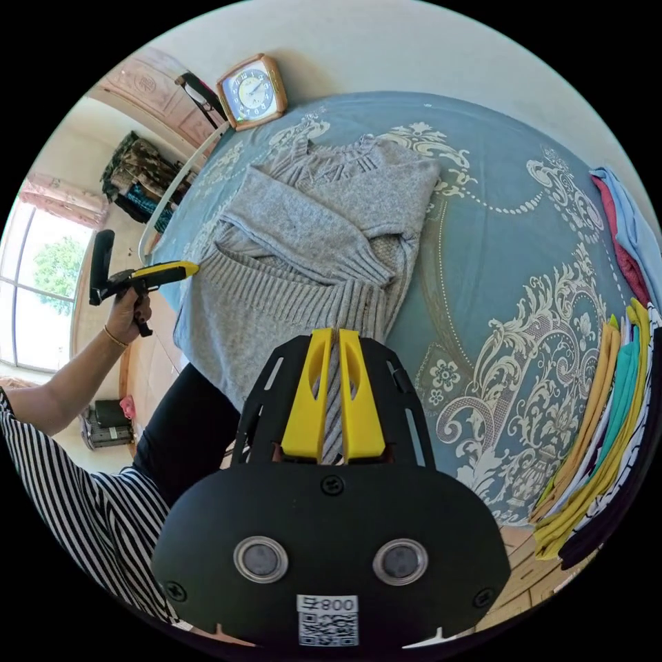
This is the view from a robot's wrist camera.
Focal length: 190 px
### In this photo, does the point at [405, 274] lie less than 10cm from the point the shot was taken from?
no

### Can you tell me which is farther away, the point at [414, 205] or the point at [269, 218]? Answer in a sentence.
Of the point at [414, 205] and the point at [269, 218], the more remote from the camera is the point at [269, 218].

### What's the difference between how far the point at [189, 388] is and how far the point at [317, 219] is from the camera? Answer in a sentence.
With the point at [317, 219] set to zero depth, the point at [189, 388] sits at 5.2cm.

### How much distance separates the camera from the point at [234, 235]? Answer in a sentence.
Judging by eye, the point at [234, 235] is 38.2cm from the camera.

### Q: distance between the point at [269, 218] and the point at [414, 205]? Answer in a sentence.
Taking depth into account, the point at [269, 218] and the point at [414, 205] are 27.3cm apart.

### please estimate depth for the point at [307, 206]
Tell me briefly.
The point at [307, 206] lies at roughly 29.9cm from the camera.

### What is the Euclidean distance between the point at [189, 388] and the point at [234, 235]? Answer in a sentence.
A straight line from the point at [189, 388] to the point at [234, 235] would be 35.8cm long.

